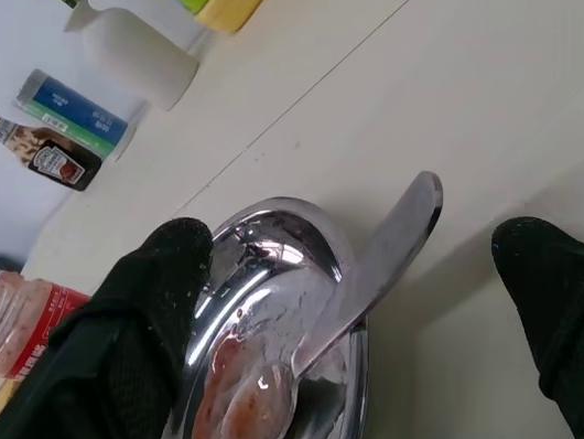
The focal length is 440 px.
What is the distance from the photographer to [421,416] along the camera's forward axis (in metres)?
0.104

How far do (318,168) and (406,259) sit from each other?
12.5cm

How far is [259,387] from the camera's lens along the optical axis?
0.150 metres

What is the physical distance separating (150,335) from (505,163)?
104 millimetres

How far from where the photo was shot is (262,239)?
0.587ft

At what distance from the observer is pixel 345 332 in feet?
0.311

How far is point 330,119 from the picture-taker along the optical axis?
21.6 centimetres

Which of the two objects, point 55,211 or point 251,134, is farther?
point 55,211

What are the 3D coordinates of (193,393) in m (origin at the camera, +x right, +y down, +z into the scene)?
(-0.040, 0.070, 0.180)

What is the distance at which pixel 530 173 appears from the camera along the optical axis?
11.4 centimetres

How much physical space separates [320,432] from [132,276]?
0.260 ft

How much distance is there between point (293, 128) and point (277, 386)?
0.480 feet

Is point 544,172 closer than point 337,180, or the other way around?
point 544,172

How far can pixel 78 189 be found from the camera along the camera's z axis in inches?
28.89

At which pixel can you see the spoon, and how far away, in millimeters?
(385, 254), 87 millimeters

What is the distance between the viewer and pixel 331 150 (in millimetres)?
201

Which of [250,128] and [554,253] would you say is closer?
[554,253]

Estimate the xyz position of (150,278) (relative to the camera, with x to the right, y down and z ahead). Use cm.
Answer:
(-2.4, 1.0, 7.4)
